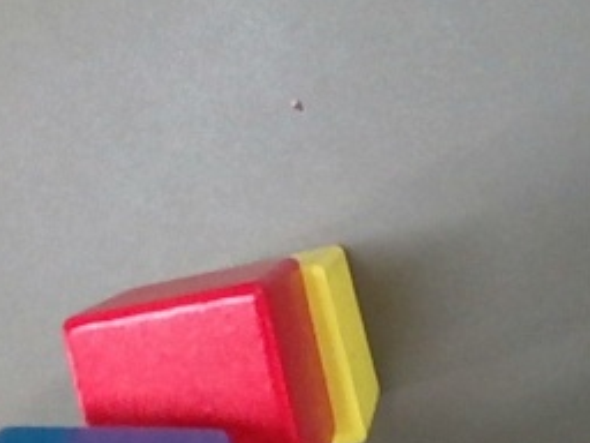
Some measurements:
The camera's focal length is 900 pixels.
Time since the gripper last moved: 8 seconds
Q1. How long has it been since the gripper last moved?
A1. 8 seconds

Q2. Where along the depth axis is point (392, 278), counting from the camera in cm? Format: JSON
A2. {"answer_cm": 28.5}

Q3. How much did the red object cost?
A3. Can't tell from the photo.

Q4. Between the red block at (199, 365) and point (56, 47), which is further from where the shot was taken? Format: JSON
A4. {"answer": "point (56, 47)"}

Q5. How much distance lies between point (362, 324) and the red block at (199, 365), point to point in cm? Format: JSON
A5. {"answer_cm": 10.2}

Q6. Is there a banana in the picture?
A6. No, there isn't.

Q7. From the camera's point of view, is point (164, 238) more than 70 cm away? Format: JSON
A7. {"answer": false}

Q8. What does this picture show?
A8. A red block-like object with a yellow piece at its right end lies on a plain grey surface, with part of something blue at the bottom left edge and a tiny speck above.

